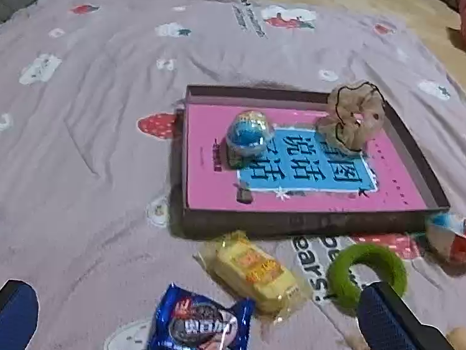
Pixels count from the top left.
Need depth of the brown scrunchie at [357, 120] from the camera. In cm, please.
It's about 47.7 centimetres away.

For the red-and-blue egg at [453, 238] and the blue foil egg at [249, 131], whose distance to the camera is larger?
It's the blue foil egg.

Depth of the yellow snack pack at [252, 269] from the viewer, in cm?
Close to 31.6 centimetres.

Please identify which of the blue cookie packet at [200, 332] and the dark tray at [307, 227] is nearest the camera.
That would be the blue cookie packet.

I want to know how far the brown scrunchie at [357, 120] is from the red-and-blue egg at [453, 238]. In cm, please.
I'd say 20.8 centimetres.

